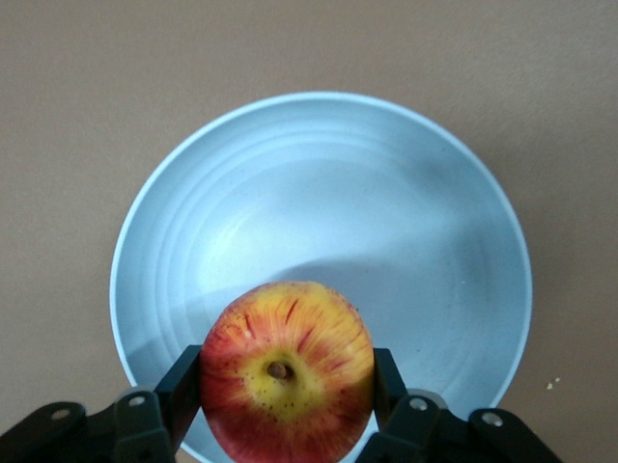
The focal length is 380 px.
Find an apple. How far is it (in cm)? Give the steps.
Pixel: (286, 356)
Opposite edges: (200, 372), (373, 372)
Size in the image = 373 - 200 = 173 px
Physical size ~ 6.3 cm
Depth = focal length * physical size / size in the image = 380 * 6.3 / 173 = 13.8 cm
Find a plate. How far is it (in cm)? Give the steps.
Pixel: (346, 192)
Opposite edges: (122, 227), (529, 267)
Size in the image = sqrt((529 - 122)**2 + (267 - 227)**2) = 409 px
Physical size ~ 18.9 cm
Depth = focal length * physical size / size in the image = 380 * 18.9 / 409 = 17.6 cm
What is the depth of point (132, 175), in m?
0.193
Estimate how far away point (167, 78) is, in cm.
18.6
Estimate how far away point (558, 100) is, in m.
0.188
